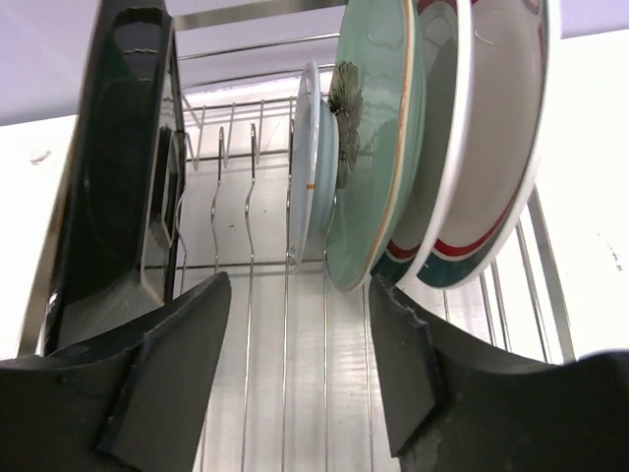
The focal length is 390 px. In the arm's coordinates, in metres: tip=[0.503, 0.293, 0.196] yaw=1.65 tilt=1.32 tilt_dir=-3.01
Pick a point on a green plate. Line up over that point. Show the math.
Green plate: at (396, 84)
Spot straight below the gripper: (350, 350)
Offset right in the image ≈ 0.045 m
Offset up in the image ≈ 0.087 m
Image right, in the arm's axes = (cos(yaw), sin(yaw)) = (cos(1.65), sin(1.65)) = (-0.079, 0.997)
Image up, in the arm's axes = (-sin(yaw), cos(yaw)) = (-0.997, -0.079)
Move = offset right · image right + offset up · image up = 0.045 · (-0.079, 0.997) + 0.087 · (-0.997, -0.079) = (-0.090, 0.038) m
New position = tip + move = (0.503, 0.293) + (-0.090, 0.038) = (0.413, 0.331) m
Length of the move = √((-0.090)² + 0.038²) = 0.098 m
Lined up to begin with (within 0.02 m)? 0.098 ≥ 0.02, so no
